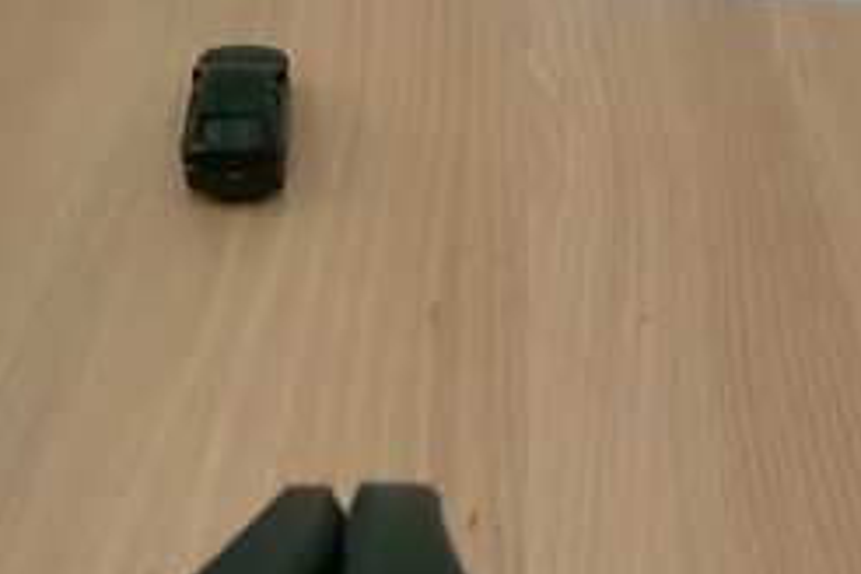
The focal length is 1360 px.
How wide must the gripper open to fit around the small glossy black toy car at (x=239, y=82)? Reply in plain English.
The span of the small glossy black toy car at (x=239, y=82) from edge to edge is 1.1 in.
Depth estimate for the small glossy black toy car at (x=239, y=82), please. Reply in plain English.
The camera sees the small glossy black toy car at (x=239, y=82) at a depth of 14.9 in.
